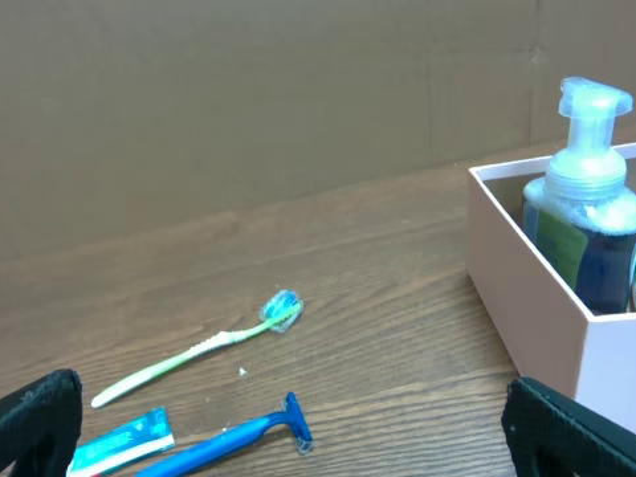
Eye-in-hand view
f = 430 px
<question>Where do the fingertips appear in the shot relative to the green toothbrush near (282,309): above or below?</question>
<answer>below</answer>
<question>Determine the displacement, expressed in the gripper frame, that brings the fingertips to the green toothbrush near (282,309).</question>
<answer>1.3 cm to the left, then 15.4 cm down, then 24.9 cm forward</answer>
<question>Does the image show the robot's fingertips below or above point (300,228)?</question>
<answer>below</answer>
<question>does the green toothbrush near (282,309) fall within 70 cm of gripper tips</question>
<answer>yes</answer>
